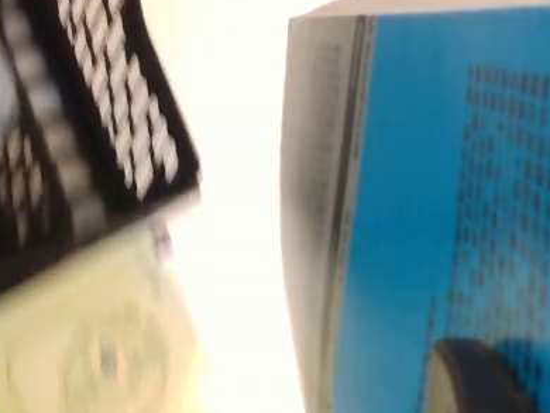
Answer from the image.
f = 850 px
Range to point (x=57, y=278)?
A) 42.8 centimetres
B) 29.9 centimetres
A)
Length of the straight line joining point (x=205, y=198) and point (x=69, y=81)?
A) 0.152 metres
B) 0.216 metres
A)
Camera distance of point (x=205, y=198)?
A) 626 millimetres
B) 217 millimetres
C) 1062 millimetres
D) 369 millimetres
A)
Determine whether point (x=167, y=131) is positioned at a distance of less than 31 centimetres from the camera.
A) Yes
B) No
B)
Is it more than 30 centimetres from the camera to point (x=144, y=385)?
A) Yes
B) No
A)
